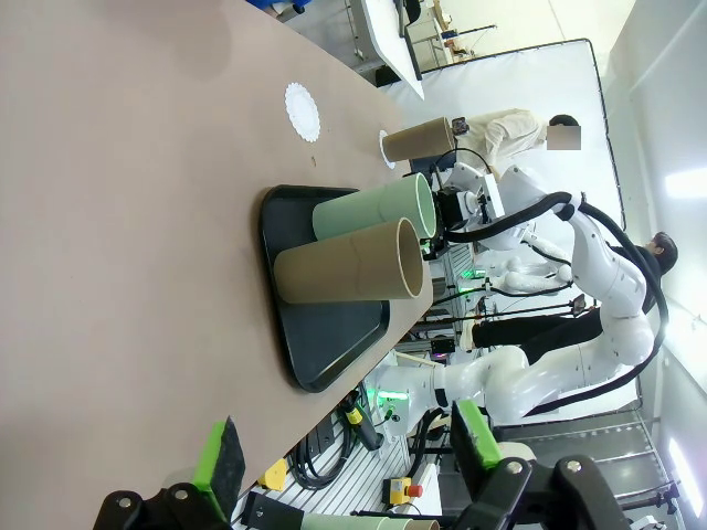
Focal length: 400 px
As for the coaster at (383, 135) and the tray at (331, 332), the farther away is the coaster.
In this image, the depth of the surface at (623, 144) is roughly 294 cm.
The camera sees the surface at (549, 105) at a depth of 240 cm.
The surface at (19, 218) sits 20 cm from the camera.
